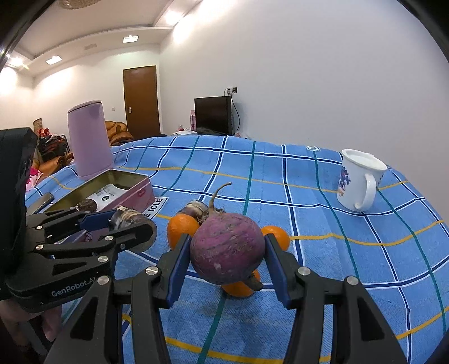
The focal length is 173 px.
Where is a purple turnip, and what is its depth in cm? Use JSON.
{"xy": [227, 248], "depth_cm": 9.2}
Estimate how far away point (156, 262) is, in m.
0.179
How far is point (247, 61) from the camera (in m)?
1.362
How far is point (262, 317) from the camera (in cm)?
12.2
